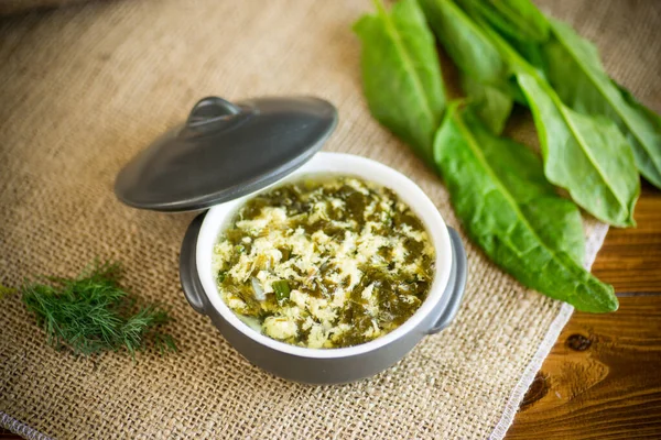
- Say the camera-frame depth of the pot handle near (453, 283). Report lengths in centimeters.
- about 49.0 centimetres
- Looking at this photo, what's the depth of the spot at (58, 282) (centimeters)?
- about 54.3 centimetres
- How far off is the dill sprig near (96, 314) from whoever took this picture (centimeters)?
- about 51.0 centimetres
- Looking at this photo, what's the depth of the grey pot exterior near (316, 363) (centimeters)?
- about 46.6 centimetres
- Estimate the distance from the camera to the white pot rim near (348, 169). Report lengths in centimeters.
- about 53.3 centimetres
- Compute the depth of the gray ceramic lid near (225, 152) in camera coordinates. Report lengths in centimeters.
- about 49.5 centimetres
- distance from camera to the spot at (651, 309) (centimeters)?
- about 54.6 centimetres
